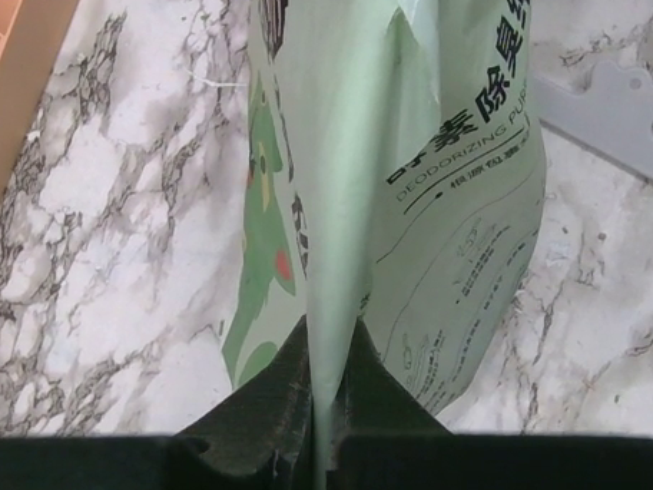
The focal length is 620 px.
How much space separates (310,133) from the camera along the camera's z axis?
112 mm

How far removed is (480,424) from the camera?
333 millimetres

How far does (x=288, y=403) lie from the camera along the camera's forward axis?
0.091 metres

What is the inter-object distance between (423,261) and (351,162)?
7.6cm

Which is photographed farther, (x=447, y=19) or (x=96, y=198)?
(x=96, y=198)

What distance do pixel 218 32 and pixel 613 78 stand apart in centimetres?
22.4

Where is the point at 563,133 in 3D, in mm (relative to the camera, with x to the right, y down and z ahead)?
(129, -61, 330)

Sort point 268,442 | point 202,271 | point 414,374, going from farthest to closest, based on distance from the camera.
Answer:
point 202,271, point 414,374, point 268,442

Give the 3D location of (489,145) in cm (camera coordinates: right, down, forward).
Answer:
(4.2, -2.6, 15.7)

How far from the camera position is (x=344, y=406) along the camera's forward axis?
9.0cm

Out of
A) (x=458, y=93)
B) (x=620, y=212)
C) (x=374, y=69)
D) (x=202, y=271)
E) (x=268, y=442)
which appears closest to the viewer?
(x=268, y=442)

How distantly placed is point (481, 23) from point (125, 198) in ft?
0.940

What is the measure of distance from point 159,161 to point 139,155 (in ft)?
0.042

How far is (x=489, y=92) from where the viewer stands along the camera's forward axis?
0.141 metres

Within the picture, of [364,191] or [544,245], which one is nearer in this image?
[364,191]

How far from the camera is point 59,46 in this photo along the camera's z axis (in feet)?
1.252

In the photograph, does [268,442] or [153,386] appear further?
[153,386]

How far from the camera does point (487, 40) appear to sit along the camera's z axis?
13.4 cm

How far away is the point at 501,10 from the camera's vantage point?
0.135 m

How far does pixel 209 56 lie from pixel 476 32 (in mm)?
268

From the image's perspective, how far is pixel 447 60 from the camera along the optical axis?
122mm

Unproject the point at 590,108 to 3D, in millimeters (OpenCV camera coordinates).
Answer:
(143, -74, 327)

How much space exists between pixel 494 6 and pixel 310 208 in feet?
0.207
